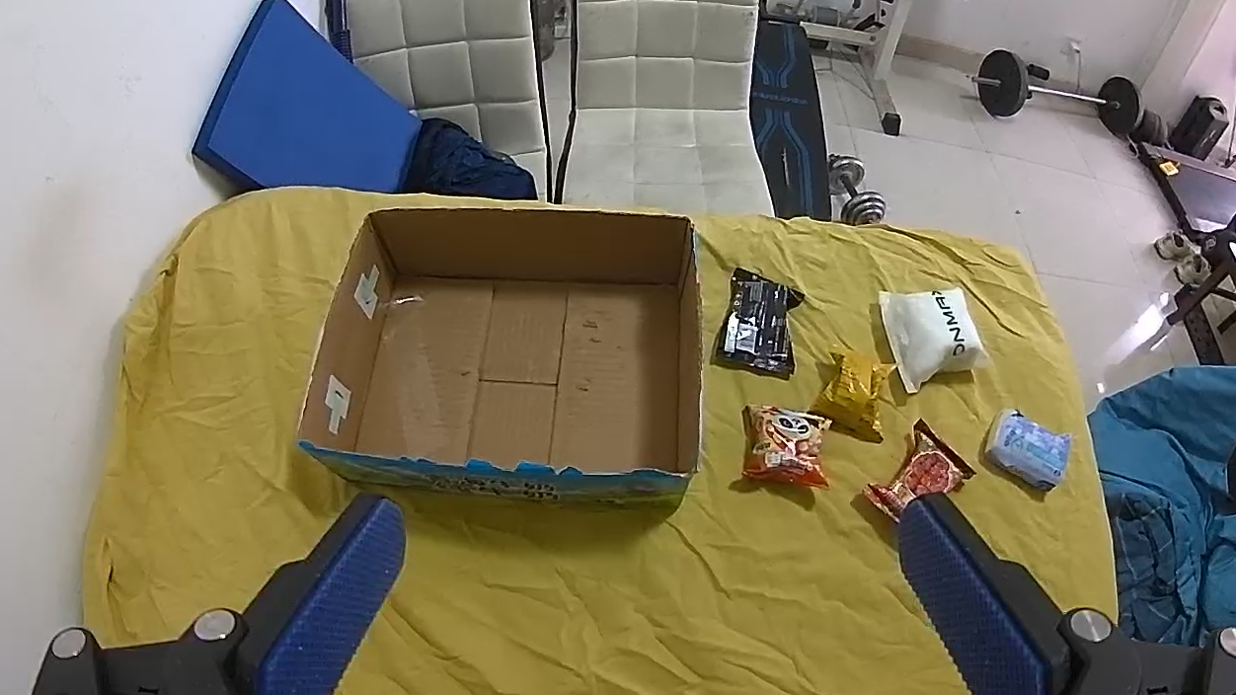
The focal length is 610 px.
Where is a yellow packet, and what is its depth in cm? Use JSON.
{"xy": [856, 384], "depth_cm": 56.2}
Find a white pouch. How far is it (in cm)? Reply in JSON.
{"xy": [931, 336], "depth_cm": 57.9}
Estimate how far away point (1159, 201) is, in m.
1.950
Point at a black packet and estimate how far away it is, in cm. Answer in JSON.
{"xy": [755, 324], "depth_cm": 61.7}
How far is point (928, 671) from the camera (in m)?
0.436
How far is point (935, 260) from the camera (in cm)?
69.1
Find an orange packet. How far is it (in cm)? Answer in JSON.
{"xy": [783, 444], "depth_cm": 53.4}
